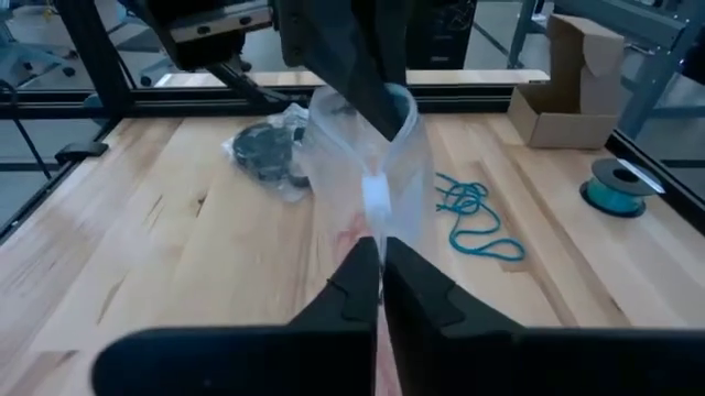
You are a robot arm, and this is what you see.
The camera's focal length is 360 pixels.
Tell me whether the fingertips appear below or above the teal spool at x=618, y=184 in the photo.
The fingertips appear below the teal spool at x=618, y=184 in the photo.
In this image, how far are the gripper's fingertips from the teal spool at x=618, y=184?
39.4 centimetres in a straight line.
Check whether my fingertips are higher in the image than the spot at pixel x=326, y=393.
Yes.
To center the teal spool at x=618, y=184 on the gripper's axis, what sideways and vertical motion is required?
Move 28.0 centimetres to the right and 6.7 centimetres down.
